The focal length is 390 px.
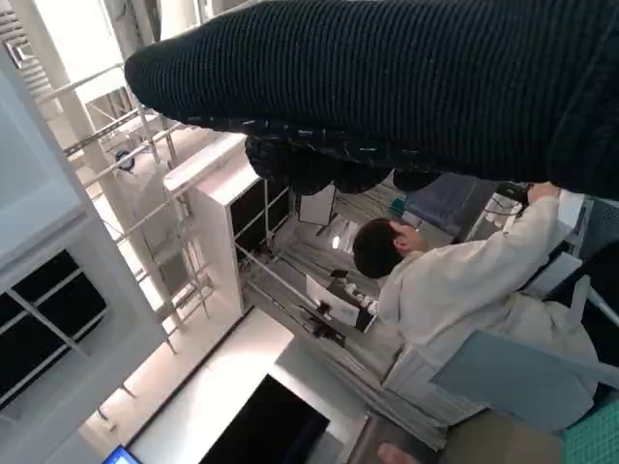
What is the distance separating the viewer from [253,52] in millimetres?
70

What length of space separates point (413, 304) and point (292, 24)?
3.620ft

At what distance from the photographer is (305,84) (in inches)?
2.66

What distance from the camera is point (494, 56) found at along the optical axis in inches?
2.23

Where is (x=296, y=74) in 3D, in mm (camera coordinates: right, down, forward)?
(-2, -27, 68)

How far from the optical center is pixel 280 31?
2.66 inches

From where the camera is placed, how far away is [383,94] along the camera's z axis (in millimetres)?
64

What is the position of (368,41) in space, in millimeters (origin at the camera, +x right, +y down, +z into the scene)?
(10, -31, 62)

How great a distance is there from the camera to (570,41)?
0.052 m

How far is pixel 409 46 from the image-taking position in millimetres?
60

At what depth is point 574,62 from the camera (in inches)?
2.03
